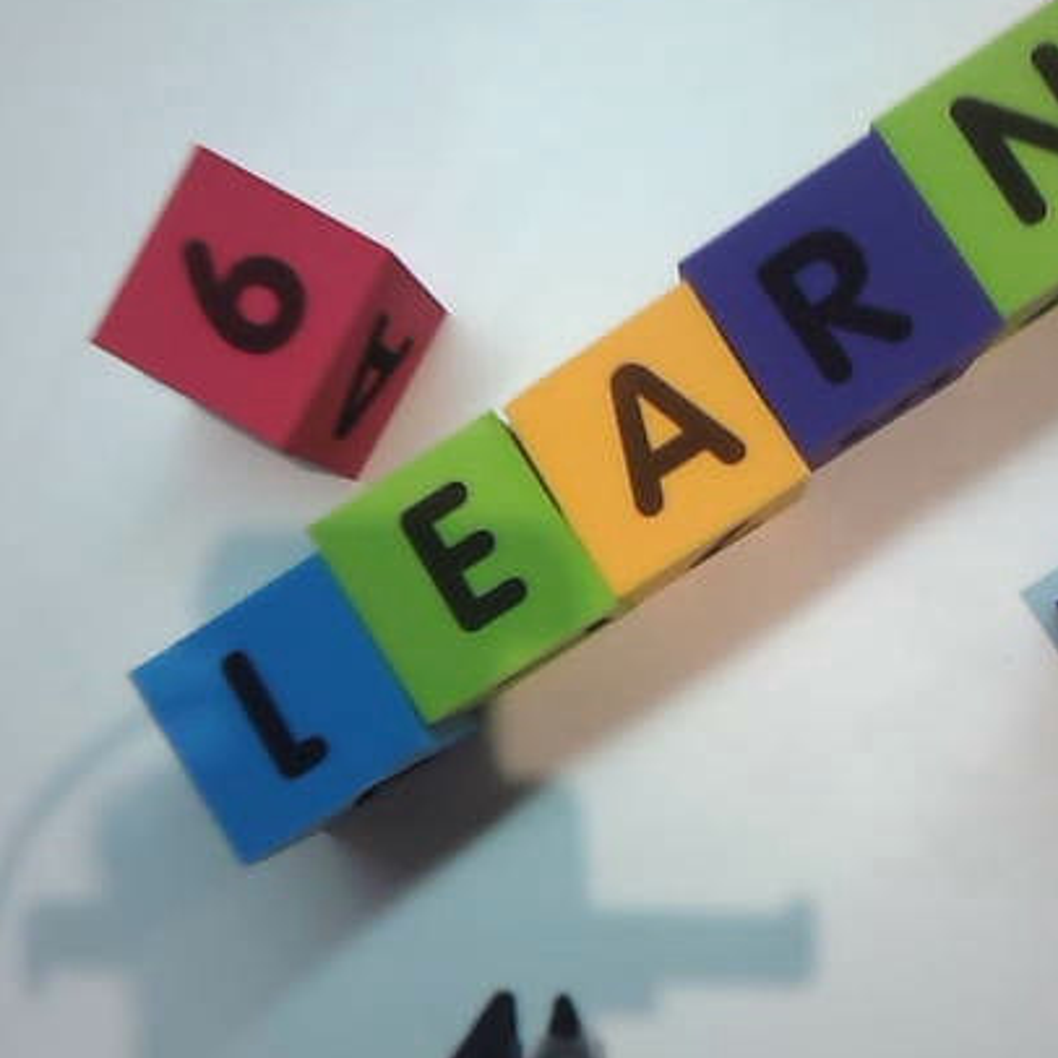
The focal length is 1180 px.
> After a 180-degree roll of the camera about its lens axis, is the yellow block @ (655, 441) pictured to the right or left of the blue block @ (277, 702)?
left
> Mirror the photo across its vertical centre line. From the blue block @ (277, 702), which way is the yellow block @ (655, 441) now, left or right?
left
